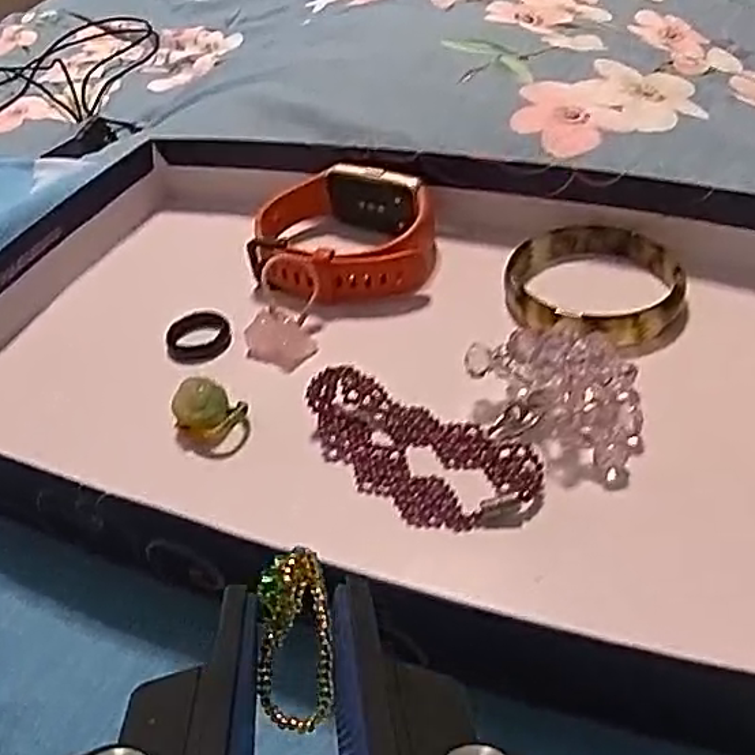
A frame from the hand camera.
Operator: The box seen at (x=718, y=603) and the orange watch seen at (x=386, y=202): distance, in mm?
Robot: 192
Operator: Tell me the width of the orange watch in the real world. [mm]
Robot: 66
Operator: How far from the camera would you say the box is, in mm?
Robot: 173
